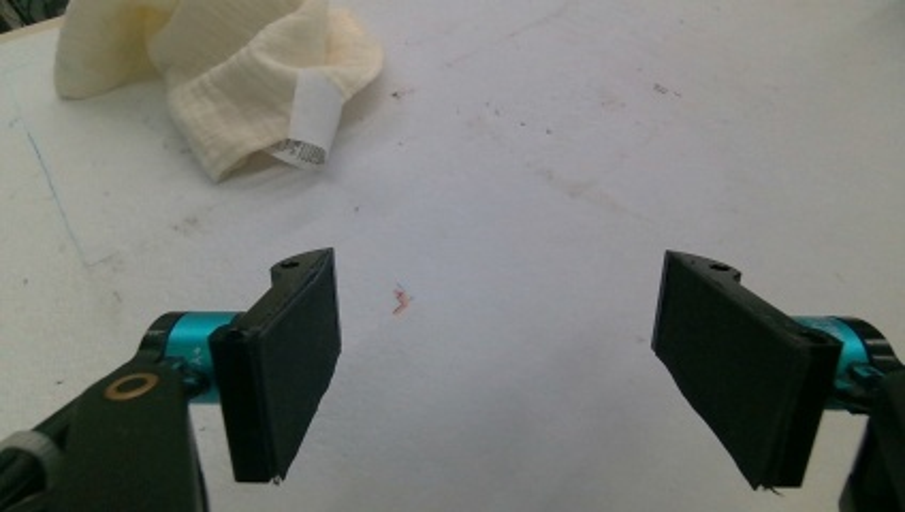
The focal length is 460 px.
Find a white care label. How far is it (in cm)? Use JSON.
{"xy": [304, 150], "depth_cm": 21.6}
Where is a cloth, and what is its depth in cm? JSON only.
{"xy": [261, 62], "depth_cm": 20.7}
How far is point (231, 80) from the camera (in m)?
0.213
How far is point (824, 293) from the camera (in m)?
0.167
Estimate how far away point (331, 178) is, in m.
0.218
